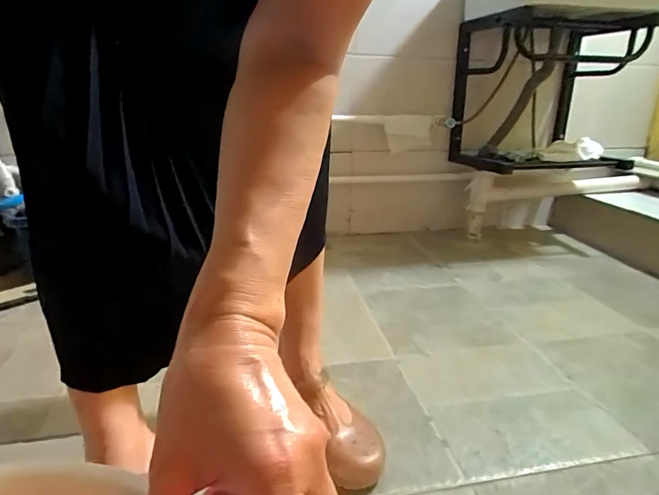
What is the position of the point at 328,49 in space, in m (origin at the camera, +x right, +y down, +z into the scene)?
(-0.001, -0.138, 0.299)

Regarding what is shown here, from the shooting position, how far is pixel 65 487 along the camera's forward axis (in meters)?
0.239

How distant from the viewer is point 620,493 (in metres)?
0.569

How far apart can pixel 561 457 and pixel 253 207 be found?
1.981 ft

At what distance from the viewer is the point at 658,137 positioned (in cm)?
145.3

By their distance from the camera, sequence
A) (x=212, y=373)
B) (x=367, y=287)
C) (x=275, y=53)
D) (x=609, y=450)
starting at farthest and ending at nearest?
(x=367, y=287) > (x=609, y=450) > (x=275, y=53) > (x=212, y=373)

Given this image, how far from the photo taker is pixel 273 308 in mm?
252

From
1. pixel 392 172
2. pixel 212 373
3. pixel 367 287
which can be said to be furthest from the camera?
pixel 392 172

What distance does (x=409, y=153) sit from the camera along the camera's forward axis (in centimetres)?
144.6

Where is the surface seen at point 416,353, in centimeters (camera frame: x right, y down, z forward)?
(18.0, 21.9, 88.8)

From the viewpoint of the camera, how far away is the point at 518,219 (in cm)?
161.2

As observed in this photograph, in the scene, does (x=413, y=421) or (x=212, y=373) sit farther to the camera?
(x=413, y=421)

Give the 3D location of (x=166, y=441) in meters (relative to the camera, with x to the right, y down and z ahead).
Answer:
(-0.076, 0.091, 0.203)

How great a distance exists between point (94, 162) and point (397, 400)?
58.4 centimetres

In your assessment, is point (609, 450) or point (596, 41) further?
point (596, 41)

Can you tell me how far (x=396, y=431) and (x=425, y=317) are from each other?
1.223 feet

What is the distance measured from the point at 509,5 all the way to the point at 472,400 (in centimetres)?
93.2

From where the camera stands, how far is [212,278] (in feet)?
0.782

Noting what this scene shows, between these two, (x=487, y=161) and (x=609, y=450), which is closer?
(x=609, y=450)

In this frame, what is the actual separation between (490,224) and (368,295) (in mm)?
782

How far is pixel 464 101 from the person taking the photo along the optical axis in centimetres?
135.0

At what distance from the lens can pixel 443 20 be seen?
131.9cm

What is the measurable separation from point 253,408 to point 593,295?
116.1 centimetres
